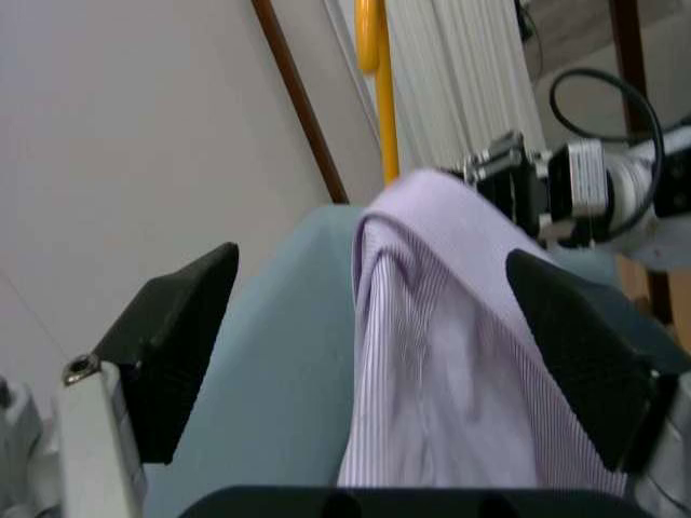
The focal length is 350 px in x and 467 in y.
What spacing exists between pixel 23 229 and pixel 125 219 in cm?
14.6

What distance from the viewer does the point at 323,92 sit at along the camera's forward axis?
46.68 inches

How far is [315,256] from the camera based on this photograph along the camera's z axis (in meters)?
0.878

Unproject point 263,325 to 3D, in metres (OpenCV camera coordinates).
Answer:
(-0.177, 0.109, 0.789)

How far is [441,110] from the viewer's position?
1.290 metres

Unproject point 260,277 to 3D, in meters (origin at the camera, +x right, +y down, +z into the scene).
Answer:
(-0.193, 0.030, 0.827)

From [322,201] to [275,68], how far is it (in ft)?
1.045

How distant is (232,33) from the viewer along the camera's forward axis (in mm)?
908

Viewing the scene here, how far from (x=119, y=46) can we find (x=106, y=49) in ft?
0.088

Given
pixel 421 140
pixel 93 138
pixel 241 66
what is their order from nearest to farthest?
pixel 93 138 → pixel 241 66 → pixel 421 140

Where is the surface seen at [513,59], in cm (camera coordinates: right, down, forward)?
(55.3, -48.8, 112.6)

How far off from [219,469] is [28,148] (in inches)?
20.67

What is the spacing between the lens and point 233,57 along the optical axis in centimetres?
90.2

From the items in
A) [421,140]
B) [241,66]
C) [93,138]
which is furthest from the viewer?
[421,140]

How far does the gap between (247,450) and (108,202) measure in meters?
0.445

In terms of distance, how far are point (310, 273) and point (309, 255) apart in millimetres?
37

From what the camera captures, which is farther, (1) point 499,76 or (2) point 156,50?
(1) point 499,76

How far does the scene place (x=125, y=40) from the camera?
27.81 inches

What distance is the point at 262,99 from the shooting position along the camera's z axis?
3.151 ft

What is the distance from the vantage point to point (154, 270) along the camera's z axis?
681mm

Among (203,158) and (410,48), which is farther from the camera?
(410,48)

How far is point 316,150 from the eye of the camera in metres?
1.099

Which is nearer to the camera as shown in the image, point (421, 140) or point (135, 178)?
point (135, 178)
